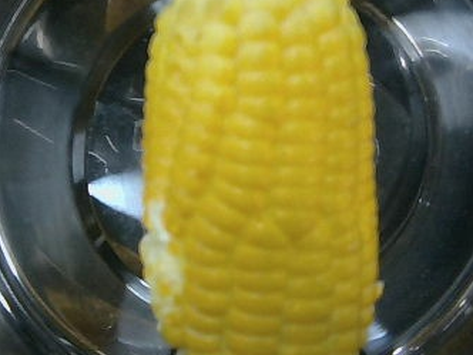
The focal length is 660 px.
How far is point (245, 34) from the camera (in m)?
0.103
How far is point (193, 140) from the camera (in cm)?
10.7
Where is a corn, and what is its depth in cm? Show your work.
Position in the image: (257, 247)
Opposite edges: (145, 128), (373, 121)
Size in the image = sqrt((373 - 145)^2 + (128 - 121)^2) = 228 px
Physical size ≈ 4.0 cm
Depth = focal length * physical size / size in the image = 660 * 4.0 / 228 = 11.6 cm
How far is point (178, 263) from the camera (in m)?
0.112
